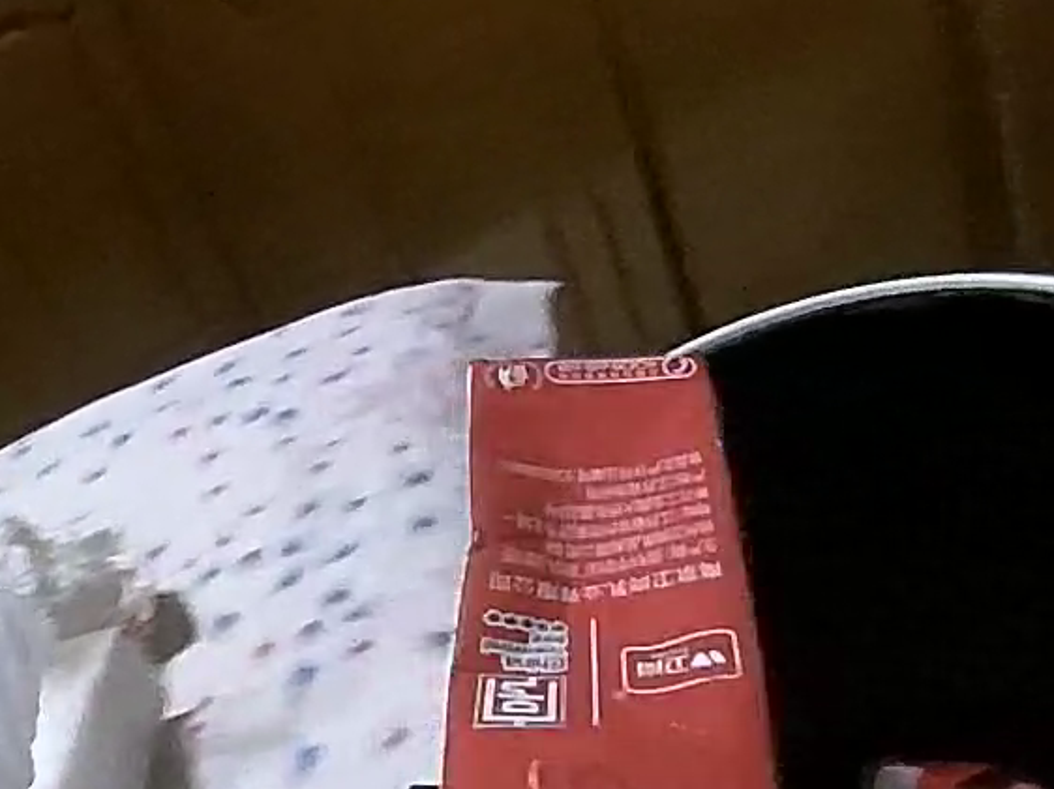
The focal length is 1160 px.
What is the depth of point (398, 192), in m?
1.16
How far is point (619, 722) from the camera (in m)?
0.11
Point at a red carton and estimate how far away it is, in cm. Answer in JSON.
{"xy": [604, 683], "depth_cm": 11.0}
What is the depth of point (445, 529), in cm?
33.7
